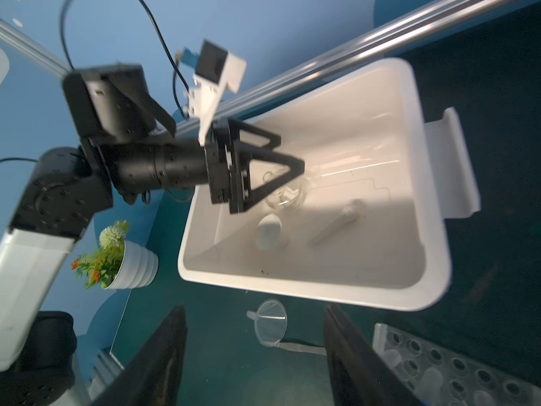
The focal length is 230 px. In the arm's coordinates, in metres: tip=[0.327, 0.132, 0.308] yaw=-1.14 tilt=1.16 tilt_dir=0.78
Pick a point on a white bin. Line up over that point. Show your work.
White bin: at (381, 159)
Spot straight below the gripper: (392, 331)
Error right in the picture ≈ 0.057 m (measured parallel to the ground, though from here the point appears left of the landing spot)
Error up in the picture ≈ 0.227 m
Picture right, in the arm's axes = (cos(yaw), sin(yaw)) = (cos(-1.14), sin(-1.14)) = (0.418, -0.909)
Picture up, in the arm's axes = (-sin(yaw), cos(yaw)) = (0.909, 0.418)
Move = error right × picture right + error up × picture up = 0.057 × (0.418, -0.909) + 0.227 × (0.909, 0.418) = (0.230, 0.043) m
New position = tip + move = (0.327, 0.132) + (0.230, 0.043) = (0.557, 0.175) m
Length of the move = √(0.230² + 0.043²) = 0.234 m
Lined up before moving (within 0.02 m)? 0.234 ≥ 0.02, so no
